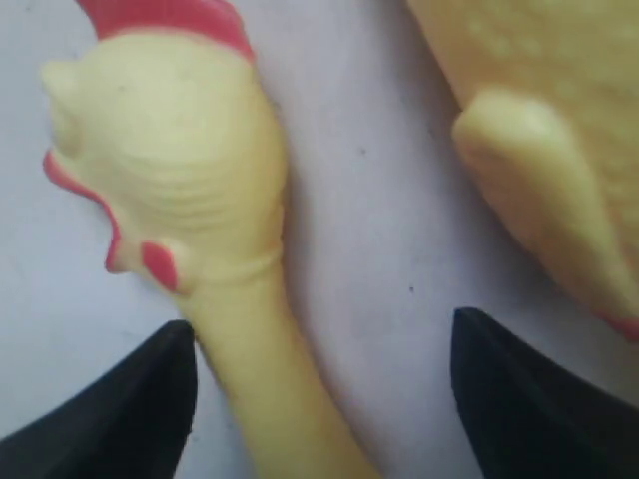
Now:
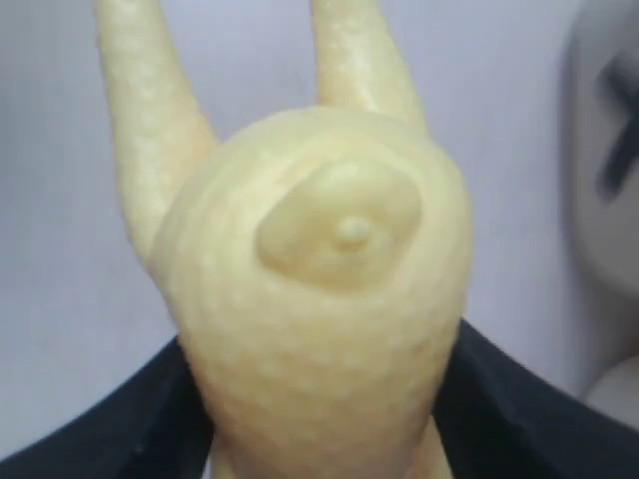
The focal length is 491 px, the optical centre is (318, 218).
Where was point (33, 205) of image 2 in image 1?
out of view
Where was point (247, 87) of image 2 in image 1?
out of view
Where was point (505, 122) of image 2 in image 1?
out of view
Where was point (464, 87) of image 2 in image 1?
out of view
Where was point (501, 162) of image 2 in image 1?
out of view
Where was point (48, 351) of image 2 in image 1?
out of view
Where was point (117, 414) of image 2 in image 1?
on the gripper
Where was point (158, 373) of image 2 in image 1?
on the gripper
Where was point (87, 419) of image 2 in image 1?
on the gripper
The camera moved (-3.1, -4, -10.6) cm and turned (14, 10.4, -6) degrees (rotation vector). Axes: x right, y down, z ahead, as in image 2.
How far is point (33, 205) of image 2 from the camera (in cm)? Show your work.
Same point in image 1: out of view, so can't triangulate
Depth by eye ≈ 22.9 cm
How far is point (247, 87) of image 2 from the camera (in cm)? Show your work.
Same point in image 1: out of view, so can't triangulate
Depth by eye ≈ 23.3 cm
